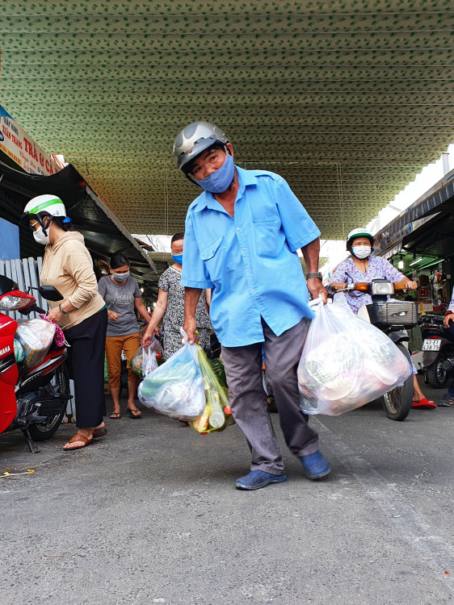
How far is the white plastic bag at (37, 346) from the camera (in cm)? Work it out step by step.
Opposite edges: (33, 318), (33, 366)
Real size ≈ 34.1 cm
Apparent size = 366 - 318 = 48 px
Focal length ≈ 610 px
Depth = focal length × real size / apparent size = 610 × 34.1 / 48 = 433.4 cm
